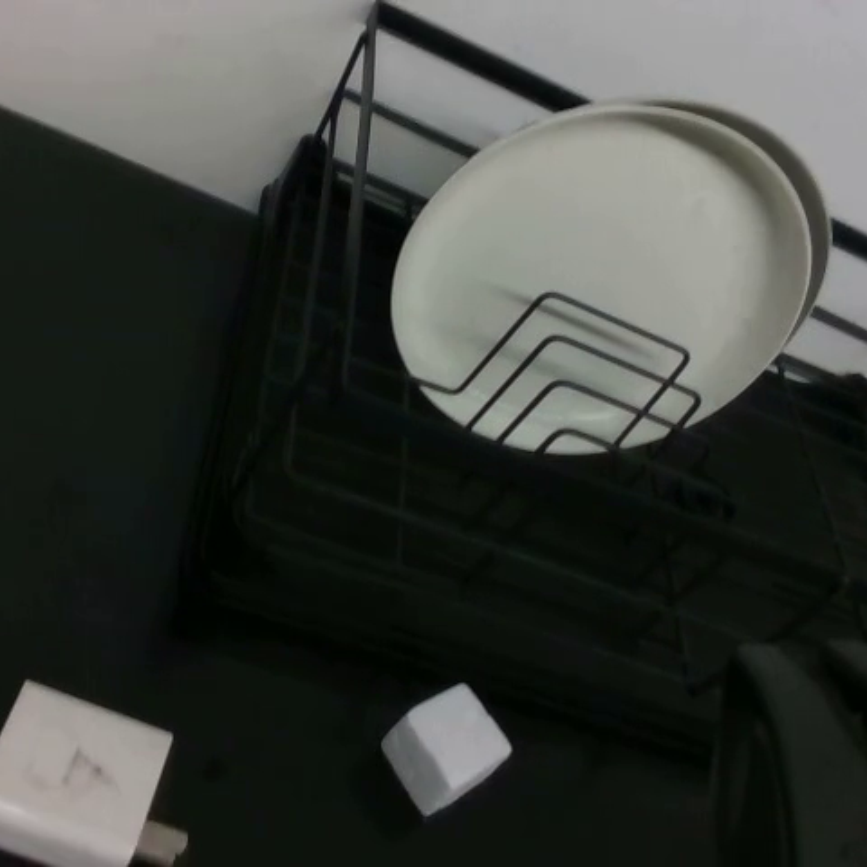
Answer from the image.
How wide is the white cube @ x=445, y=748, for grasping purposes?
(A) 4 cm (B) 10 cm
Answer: A
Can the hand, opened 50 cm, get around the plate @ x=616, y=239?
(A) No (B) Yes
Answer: B
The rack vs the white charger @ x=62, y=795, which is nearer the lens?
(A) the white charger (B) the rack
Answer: A
